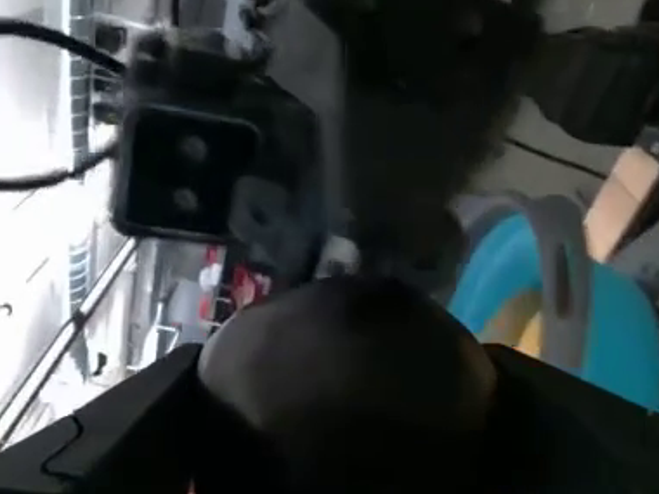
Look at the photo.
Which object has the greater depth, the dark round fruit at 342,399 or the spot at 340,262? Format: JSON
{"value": "spot at 340,262"}
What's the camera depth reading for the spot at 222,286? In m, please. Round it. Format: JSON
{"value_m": 5.3}
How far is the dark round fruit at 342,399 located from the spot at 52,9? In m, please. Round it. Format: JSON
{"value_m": 4.1}
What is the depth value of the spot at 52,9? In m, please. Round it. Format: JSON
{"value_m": 3.5}
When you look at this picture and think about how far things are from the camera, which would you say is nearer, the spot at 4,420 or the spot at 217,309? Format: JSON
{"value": "spot at 4,420"}
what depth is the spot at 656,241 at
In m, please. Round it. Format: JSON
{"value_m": 0.3}
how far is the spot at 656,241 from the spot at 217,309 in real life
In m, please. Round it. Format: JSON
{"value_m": 5.2}
